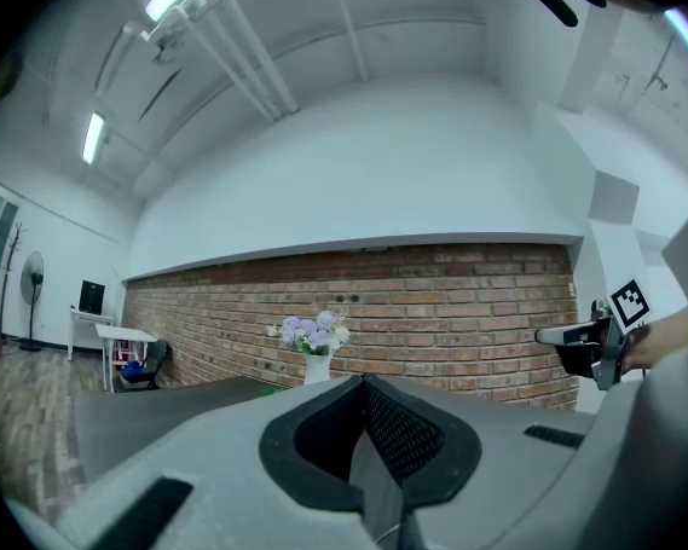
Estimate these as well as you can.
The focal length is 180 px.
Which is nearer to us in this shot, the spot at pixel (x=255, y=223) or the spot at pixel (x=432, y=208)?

The spot at pixel (x=432, y=208).

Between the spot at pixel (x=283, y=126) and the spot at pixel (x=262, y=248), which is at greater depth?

The spot at pixel (x=283, y=126).

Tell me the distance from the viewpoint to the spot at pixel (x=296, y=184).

~94.0 cm.

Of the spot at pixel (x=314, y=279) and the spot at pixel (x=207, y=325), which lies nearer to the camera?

The spot at pixel (x=314, y=279).

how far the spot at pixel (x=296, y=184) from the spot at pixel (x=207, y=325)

~108.8 cm.

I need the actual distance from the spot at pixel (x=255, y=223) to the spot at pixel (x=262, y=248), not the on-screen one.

~19.2 cm.

